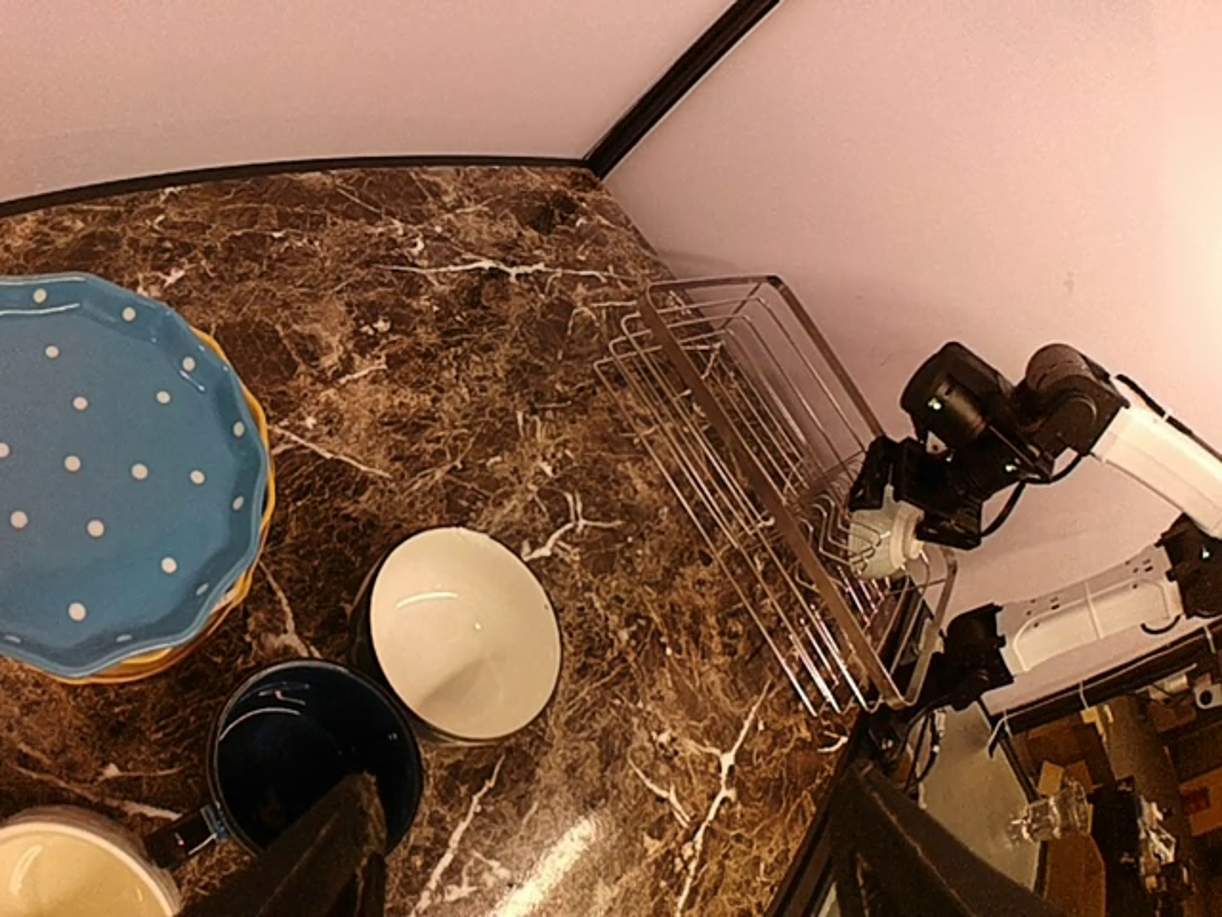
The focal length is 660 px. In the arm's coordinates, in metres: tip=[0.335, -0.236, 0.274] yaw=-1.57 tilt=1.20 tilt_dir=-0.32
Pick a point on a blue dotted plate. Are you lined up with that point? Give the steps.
Blue dotted plate: pixel (134, 457)
Going straight down, the gripper lands at: (274, 838)
Gap right in the image: about -0.114 m
Gap up in the image: about 0.141 m
Image right, in the arm's axes = (cos(yaw), sin(yaw)) = (cos(-1.57), sin(-1.57)) = (0.001, -1.000)
Image up, in the arm's axes = (-sin(yaw), cos(yaw)) = (1.000, 0.001)
Move = gap right * image right + gap up * image up = -0.114 * (0.001, -1.000) + 0.141 * (1.000, 0.001) = (0.141, 0.114) m
New position = tip + move = (0.335, -0.236) + (0.141, 0.114) = (0.476, -0.122) m
Length of the move = sqrt(0.141^2 + 0.114^2) = 0.181 m
Lined up (within 0.02 m)? 0.181 >= 0.02, so no
